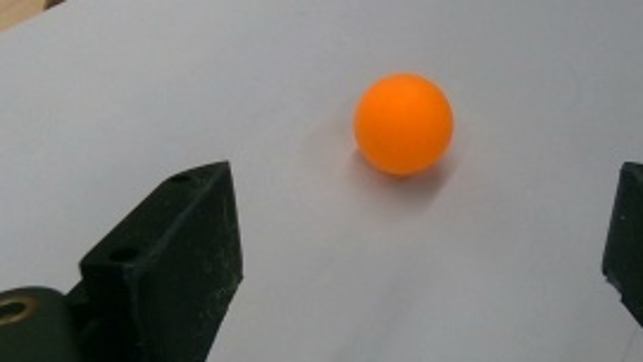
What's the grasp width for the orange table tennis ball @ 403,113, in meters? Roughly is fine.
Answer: about 0.04 m
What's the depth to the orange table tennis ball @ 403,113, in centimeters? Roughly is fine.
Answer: about 19 cm
